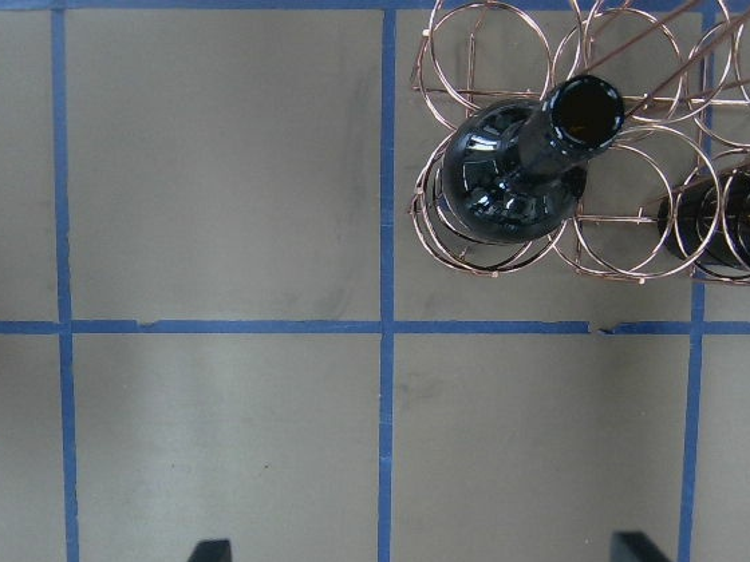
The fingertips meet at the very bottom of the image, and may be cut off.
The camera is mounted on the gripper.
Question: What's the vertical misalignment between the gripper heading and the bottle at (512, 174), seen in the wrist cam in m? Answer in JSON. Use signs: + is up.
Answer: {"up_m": 0.113}

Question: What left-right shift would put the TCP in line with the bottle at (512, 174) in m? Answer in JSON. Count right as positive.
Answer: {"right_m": 0.050}

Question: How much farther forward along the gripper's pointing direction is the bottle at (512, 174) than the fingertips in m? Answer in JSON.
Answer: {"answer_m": 0.125}

